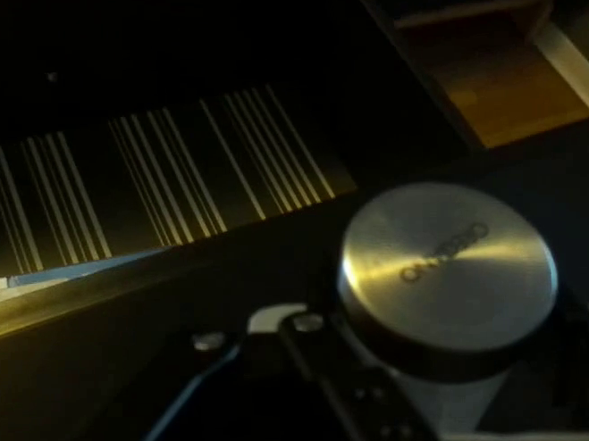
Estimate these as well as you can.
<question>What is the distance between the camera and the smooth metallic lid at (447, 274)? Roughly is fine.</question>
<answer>It's roughly 13 cm from the lens.</answer>
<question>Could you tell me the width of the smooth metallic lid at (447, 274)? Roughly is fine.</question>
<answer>roughly 4 cm</answer>
